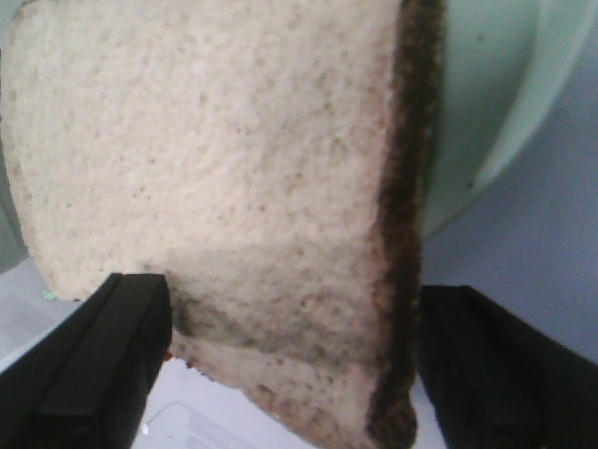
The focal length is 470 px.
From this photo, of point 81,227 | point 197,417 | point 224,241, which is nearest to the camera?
point 224,241

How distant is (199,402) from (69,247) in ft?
0.48

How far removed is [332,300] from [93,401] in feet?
0.15

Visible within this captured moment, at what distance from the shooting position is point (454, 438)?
85mm

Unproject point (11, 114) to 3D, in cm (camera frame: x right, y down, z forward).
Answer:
(-9.0, -3.4, 14.8)

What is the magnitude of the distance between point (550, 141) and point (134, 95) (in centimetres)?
9.4

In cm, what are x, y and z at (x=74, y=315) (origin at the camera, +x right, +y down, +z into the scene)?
(-4.2, 1.7, 9.1)

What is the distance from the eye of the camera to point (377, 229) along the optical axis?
0.283ft

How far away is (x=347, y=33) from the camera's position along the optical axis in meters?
0.08

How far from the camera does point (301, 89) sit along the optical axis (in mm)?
88

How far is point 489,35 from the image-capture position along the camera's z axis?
0.09 m

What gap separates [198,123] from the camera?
10.6cm

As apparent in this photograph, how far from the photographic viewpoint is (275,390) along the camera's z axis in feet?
0.36

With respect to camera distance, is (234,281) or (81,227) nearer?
(234,281)

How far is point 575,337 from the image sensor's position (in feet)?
0.37

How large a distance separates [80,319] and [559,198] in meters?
0.10

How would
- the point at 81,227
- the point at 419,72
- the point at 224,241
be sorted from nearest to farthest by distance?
the point at 419,72 < the point at 224,241 < the point at 81,227

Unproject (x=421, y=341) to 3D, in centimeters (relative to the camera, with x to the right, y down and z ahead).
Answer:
(2.5, 2.4, 10.0)

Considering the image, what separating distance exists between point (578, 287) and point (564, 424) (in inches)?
1.87

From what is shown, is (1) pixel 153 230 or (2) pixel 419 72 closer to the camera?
(2) pixel 419 72

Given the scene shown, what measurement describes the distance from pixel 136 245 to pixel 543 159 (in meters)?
0.10

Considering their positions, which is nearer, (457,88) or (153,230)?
(457,88)

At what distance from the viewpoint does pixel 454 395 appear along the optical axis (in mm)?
85
